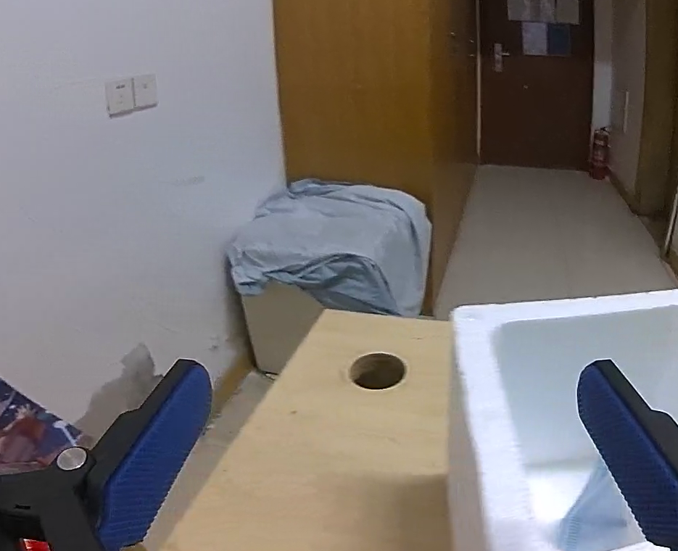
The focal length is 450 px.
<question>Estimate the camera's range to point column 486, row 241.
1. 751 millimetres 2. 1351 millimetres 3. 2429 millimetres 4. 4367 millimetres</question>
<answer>3.</answer>
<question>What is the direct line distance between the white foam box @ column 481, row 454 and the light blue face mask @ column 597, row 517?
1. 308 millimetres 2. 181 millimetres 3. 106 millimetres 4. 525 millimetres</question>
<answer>2.</answer>
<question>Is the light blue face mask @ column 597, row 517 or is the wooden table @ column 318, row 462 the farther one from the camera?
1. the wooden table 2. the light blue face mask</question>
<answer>1.</answer>
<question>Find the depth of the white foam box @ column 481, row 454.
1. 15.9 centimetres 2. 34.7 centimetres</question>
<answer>1.</answer>
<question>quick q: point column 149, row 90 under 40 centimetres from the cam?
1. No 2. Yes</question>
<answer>1.</answer>
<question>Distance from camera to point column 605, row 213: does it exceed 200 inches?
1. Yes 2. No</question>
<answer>2.</answer>
